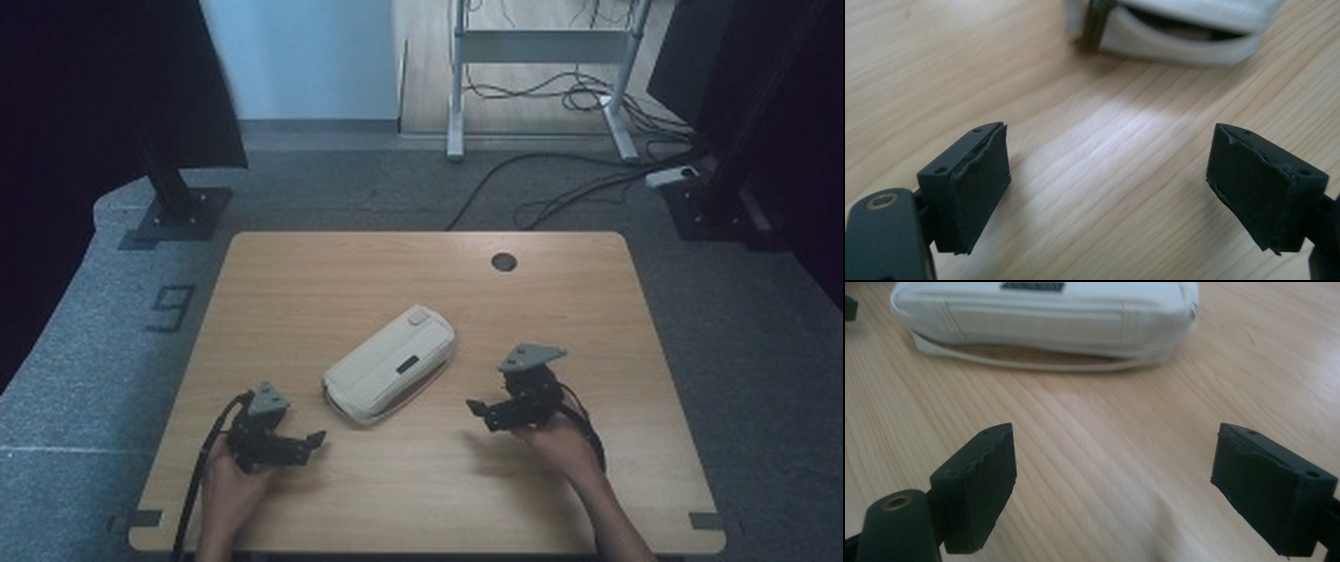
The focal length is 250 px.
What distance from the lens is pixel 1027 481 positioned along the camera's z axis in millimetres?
146

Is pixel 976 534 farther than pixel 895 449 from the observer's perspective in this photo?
No

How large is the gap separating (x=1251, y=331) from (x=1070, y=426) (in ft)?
0.56

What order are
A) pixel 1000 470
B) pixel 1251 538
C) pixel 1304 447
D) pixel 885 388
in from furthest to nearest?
pixel 885 388
pixel 1304 447
pixel 1251 538
pixel 1000 470

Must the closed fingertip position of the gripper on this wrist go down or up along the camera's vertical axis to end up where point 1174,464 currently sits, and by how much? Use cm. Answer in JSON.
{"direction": "down", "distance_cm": 1.9}

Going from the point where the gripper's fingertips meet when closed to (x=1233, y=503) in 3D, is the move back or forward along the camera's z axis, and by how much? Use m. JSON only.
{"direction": "back", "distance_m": 0.026}

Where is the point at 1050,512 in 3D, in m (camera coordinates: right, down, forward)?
(-0.023, 0.049, 0.137)

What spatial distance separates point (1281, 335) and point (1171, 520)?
0.18 meters

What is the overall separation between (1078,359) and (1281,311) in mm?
185

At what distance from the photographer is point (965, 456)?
0.07m

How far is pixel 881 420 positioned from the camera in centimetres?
16.9

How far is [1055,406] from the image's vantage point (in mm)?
173

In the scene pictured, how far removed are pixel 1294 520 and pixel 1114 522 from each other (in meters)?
0.09

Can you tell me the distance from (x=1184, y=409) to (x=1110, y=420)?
5.0 centimetres

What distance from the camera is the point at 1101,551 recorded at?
0.416 feet

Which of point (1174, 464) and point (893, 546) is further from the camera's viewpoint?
point (1174, 464)

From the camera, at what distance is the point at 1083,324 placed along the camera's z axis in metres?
0.16

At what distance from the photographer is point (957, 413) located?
171 millimetres

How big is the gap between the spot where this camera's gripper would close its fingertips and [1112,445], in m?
0.04

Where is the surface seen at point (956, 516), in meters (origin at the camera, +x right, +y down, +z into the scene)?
(-0.035, 0.024, 0.064)

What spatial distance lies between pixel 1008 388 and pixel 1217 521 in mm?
155

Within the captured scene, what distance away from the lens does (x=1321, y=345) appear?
0.20 meters

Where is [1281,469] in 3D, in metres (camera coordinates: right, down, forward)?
(0.050, 0.013, 0.067)

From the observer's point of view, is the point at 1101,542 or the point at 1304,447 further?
the point at 1304,447

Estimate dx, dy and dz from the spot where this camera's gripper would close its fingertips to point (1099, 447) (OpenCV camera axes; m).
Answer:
(-0.005, 0.010, 0.044)

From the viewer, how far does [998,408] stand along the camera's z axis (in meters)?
0.17

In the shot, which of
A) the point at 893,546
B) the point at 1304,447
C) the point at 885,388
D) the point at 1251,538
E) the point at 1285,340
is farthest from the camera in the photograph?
the point at 1285,340
